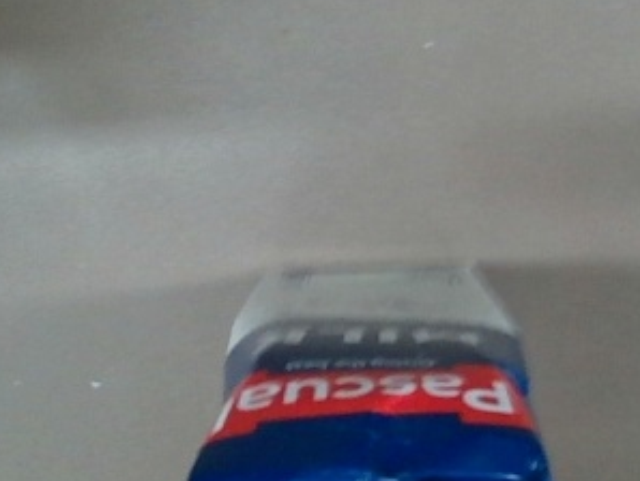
Estimate depth: the carton @ (372, 409). Roughly is fine.
Answer: 0.13m.
What distance is pixel (192, 136) from the camera at? Roughly is fine.
Answer: 0.31m.
Depth to pixel (505, 3), please. Roughly is fine.
Answer: 0.28m.
Tell me how far into the scene pixel (608, 428) sits, measured from the camera. Roughly is fine.
Answer: 0.30m.
